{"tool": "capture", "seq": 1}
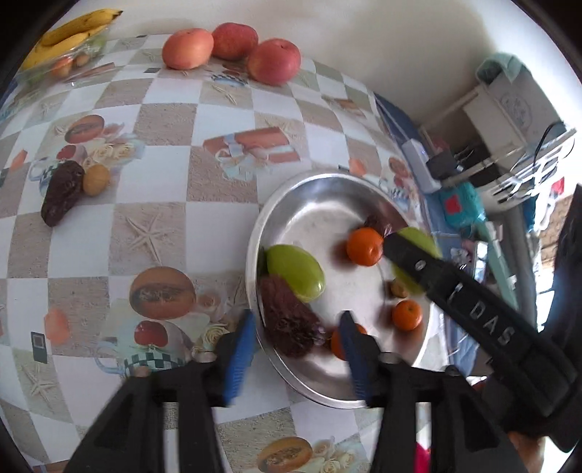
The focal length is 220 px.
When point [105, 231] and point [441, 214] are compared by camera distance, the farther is point [441, 214].
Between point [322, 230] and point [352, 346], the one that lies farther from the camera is point [322, 230].
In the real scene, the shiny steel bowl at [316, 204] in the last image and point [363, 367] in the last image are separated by 179 millimeters, point to point.
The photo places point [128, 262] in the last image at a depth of 137 millimeters.
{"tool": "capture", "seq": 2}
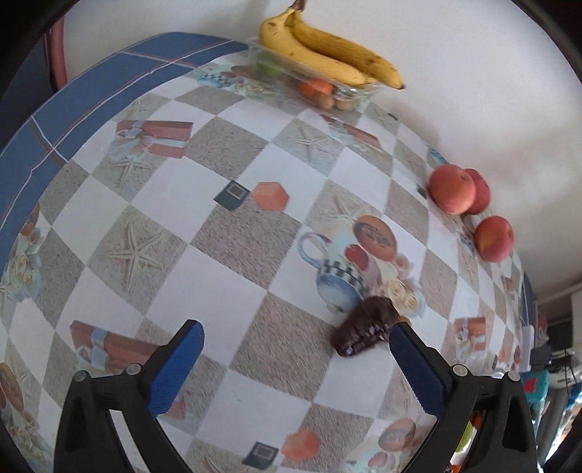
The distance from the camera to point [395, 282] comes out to 196 millimeters.
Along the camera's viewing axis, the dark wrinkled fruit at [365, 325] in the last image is 147 millimeters out.
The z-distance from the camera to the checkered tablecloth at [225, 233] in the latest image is 160 millimeters.
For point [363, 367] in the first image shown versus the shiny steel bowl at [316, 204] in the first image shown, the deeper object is the shiny steel bowl at [316, 204] in the first image shown.
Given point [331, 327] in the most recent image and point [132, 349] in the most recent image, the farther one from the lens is point [331, 327] in the most recent image.
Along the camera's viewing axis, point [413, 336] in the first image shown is 229 millimeters out.
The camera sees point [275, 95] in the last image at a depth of 236 millimeters.
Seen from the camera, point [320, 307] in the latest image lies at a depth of 167 millimeters.
